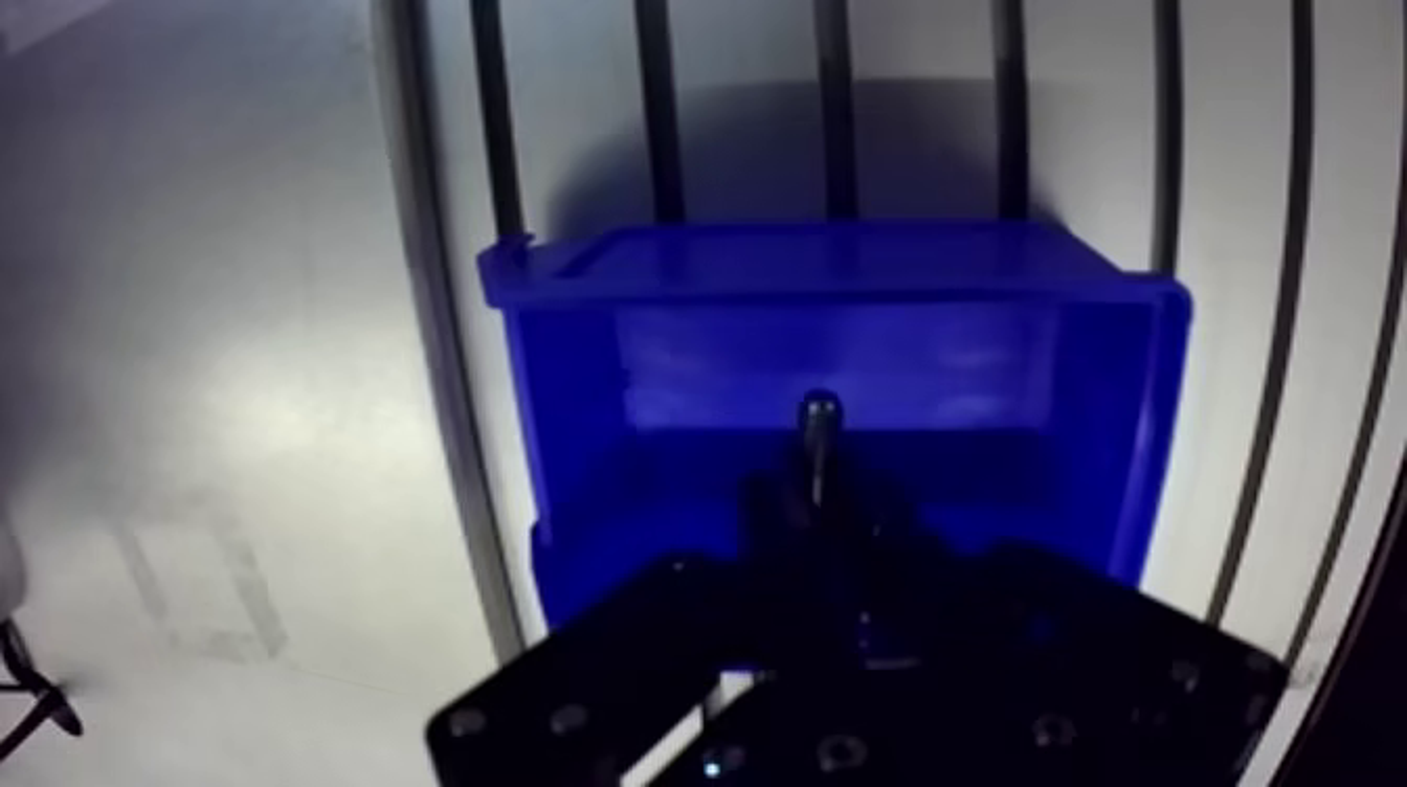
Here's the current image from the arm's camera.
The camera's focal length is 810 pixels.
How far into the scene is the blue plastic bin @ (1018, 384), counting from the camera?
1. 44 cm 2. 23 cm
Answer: 2. 23 cm
